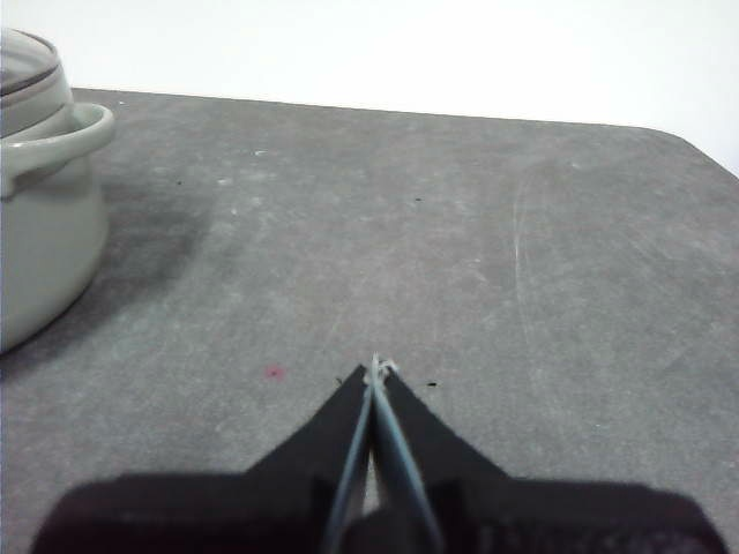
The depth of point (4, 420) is 254 millimeters.
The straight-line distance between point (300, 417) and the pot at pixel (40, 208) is 167 millimeters.
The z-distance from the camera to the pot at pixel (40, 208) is 260 millimeters.
